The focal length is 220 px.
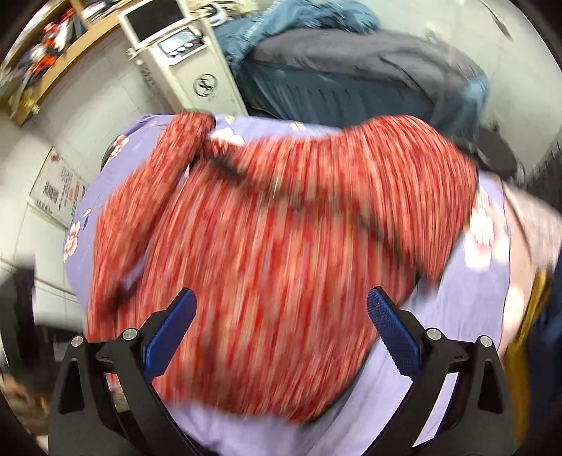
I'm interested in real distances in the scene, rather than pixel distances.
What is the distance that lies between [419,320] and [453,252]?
120mm

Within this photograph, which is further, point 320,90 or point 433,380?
point 320,90

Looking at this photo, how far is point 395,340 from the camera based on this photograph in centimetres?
7.8

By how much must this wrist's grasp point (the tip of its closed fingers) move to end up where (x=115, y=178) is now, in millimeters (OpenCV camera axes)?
(-527, -199, 401)

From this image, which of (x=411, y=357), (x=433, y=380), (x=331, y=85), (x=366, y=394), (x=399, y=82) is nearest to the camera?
(x=433, y=380)

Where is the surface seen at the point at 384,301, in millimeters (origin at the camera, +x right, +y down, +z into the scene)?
(53, 36, 96)

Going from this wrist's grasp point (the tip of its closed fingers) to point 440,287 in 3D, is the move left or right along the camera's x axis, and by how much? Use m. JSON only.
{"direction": "right", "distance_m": 0.234}

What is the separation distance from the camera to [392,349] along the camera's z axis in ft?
0.259

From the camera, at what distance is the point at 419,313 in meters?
0.239

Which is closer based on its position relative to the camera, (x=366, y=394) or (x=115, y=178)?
(x=366, y=394)

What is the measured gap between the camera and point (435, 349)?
0.174 feet

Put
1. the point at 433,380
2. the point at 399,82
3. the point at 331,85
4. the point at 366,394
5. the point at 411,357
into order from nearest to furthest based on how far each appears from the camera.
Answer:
the point at 433,380, the point at 411,357, the point at 366,394, the point at 399,82, the point at 331,85

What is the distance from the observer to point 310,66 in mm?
737

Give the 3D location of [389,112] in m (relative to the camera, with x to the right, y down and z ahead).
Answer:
(0.388, -0.417, 0.618)

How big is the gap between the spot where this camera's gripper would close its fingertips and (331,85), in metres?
0.903

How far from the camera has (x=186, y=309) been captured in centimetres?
9.8

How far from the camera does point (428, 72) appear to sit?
1.296 feet

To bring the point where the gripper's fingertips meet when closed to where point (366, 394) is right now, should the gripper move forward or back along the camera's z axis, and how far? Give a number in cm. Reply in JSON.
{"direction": "forward", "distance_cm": 7.7}

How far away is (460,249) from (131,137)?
102.2cm

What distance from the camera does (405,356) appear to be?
0.215 ft

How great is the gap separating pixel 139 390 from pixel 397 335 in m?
0.098

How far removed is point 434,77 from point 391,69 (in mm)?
138

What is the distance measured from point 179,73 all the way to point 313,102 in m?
0.695

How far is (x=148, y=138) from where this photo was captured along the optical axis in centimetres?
58.8

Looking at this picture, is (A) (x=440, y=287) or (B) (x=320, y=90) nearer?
(A) (x=440, y=287)

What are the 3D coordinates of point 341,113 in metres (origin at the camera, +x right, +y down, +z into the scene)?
(0.272, -0.513, 0.830)

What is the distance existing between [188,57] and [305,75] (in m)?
0.599
